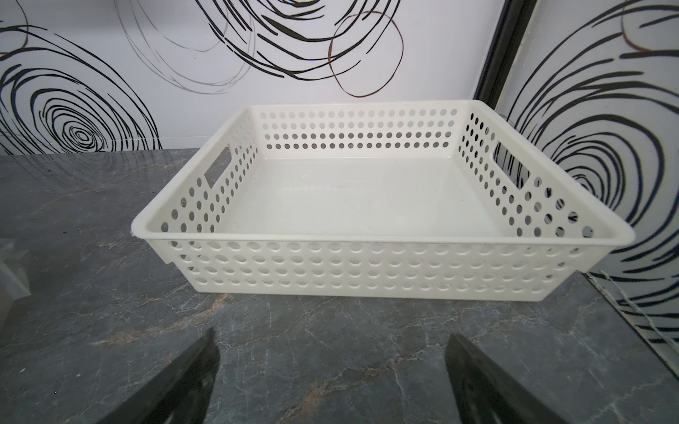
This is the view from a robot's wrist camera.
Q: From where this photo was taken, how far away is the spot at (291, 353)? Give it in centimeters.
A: 18.4
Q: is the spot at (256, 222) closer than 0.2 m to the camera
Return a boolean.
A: False
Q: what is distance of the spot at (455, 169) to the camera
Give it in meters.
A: 0.350
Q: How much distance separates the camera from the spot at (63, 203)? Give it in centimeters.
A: 33.1
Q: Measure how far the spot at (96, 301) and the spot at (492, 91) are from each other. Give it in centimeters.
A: 59.2
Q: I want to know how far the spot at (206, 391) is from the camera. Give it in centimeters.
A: 8.6
